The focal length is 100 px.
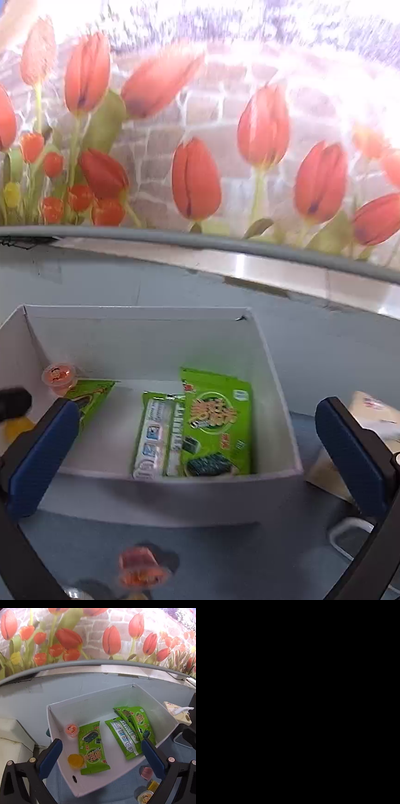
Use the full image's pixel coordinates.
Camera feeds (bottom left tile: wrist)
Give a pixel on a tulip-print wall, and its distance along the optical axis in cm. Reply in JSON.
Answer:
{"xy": [104, 635], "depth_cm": 22.9}

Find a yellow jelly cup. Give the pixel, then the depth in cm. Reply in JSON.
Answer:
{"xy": [76, 761], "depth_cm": 20.4}

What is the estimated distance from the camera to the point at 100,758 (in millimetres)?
213

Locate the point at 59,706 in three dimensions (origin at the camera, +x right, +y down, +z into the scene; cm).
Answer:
(-9.9, 0.1, 23.1)

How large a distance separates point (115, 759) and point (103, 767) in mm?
48

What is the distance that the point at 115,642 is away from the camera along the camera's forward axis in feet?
0.82

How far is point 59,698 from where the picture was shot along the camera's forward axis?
0.40 m

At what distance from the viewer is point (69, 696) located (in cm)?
39.7

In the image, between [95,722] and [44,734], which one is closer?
[95,722]

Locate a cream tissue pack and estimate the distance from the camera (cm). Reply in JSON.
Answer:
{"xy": [177, 714], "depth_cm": 26.3}

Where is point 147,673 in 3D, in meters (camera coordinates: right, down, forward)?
(0.224, -0.154, 0.385)

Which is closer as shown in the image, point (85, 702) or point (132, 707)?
point (85, 702)

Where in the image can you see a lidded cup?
(144, 796)

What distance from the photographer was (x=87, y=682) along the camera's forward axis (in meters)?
0.36

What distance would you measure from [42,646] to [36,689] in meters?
0.20

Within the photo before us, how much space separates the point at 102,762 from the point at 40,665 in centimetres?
34.4

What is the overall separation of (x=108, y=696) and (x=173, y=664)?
0.36 metres

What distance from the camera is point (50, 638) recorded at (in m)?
0.21

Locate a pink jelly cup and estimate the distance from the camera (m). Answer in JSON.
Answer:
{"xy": [146, 772], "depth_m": 0.186}

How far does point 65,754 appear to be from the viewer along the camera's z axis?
8.55 inches

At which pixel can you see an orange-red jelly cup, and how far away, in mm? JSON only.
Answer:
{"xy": [72, 730], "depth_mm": 268}

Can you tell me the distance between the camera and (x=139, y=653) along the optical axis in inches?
11.18

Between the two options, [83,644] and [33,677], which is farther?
[33,677]
